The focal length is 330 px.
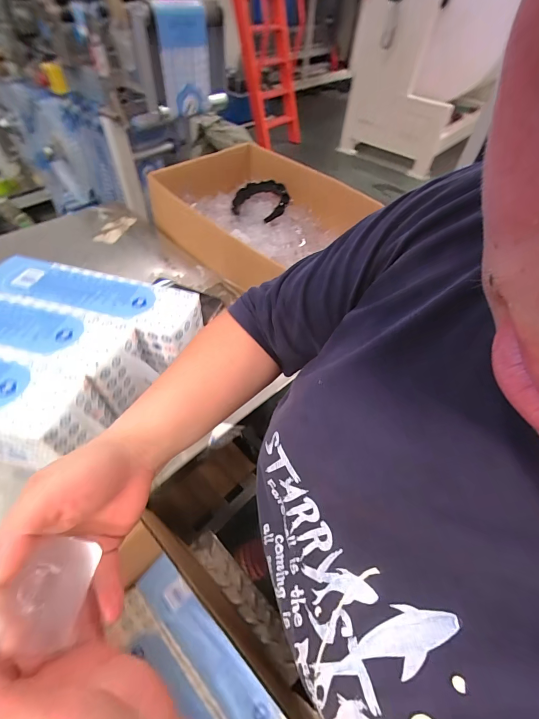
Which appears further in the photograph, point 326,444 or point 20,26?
point 20,26

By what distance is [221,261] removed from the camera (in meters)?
0.815

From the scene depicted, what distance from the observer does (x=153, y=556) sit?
1.835ft

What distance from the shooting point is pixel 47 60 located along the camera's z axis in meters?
1.266

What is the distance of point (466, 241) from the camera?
0.598 feet

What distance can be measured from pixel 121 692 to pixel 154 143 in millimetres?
1682

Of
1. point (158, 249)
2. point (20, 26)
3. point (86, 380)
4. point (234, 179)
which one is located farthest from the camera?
point (20, 26)

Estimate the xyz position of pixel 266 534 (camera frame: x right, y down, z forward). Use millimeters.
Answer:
(-3, 135, 252)

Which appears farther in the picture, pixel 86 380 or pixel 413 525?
pixel 86 380

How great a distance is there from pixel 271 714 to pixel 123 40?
1.511 m

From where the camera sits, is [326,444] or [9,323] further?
[9,323]

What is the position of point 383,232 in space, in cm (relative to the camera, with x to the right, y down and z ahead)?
(7.9, -8.8, 22.8)

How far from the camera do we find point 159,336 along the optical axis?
45.3 cm

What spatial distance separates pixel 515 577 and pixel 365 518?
0.068 m

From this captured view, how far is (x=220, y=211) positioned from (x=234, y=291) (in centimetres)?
36.9

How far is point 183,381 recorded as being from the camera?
0.948ft

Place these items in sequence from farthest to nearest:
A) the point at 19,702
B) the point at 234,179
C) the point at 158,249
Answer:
the point at 234,179, the point at 158,249, the point at 19,702

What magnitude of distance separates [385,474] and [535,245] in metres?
0.138

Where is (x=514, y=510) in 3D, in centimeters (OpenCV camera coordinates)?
(10.5, 6.5, 14.1)

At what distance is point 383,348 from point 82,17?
1486 millimetres

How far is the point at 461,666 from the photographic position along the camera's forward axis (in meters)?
0.133

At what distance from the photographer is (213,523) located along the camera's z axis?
1006 millimetres

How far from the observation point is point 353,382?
0.199 m
